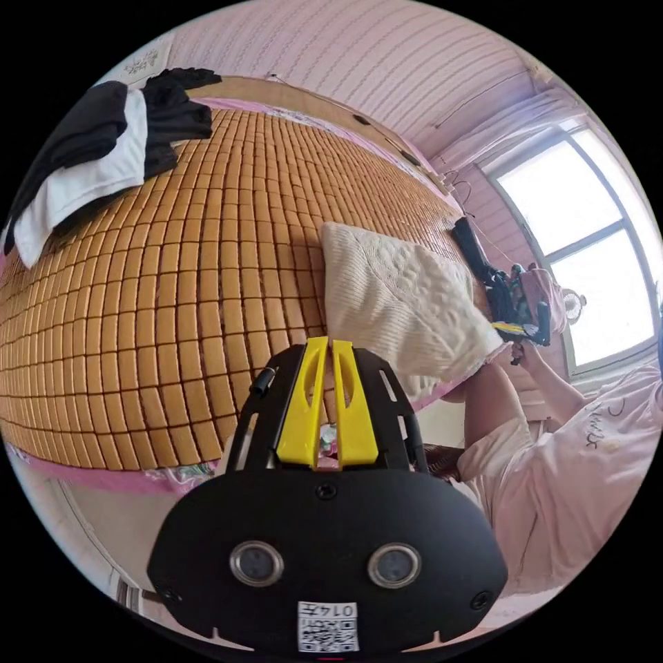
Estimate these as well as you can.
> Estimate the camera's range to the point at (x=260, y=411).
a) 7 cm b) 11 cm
a
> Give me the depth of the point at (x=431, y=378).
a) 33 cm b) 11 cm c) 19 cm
a
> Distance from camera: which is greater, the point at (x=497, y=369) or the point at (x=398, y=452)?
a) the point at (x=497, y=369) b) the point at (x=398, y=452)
a
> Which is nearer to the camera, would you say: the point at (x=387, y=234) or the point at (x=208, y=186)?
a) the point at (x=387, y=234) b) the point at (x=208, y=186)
b
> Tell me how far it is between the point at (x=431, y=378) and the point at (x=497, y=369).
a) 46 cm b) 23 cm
a
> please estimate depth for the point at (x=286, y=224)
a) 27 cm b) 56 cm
a
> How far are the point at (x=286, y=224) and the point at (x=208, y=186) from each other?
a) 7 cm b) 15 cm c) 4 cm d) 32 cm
b
